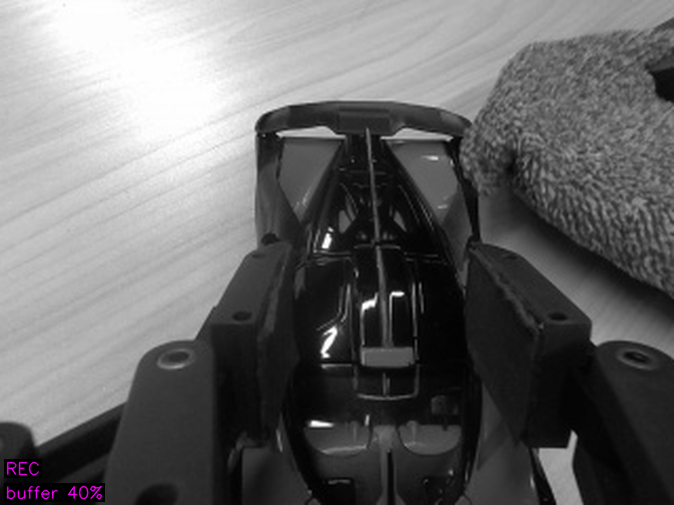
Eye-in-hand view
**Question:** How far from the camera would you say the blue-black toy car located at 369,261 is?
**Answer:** 9.4 cm

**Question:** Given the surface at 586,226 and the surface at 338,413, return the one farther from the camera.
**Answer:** the surface at 586,226

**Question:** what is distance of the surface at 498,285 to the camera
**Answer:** 8.0 cm

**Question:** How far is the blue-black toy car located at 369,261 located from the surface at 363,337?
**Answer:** 1.6 cm

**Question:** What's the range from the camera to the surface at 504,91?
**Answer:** 15.2 cm

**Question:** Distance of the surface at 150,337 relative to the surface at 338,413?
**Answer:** 7.1 cm

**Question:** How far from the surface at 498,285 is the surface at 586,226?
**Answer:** 7.0 cm

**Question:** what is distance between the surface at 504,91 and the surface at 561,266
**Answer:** 6.2 cm

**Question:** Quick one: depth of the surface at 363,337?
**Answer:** 8.7 cm

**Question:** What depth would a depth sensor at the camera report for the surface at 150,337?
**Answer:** 13.1 cm

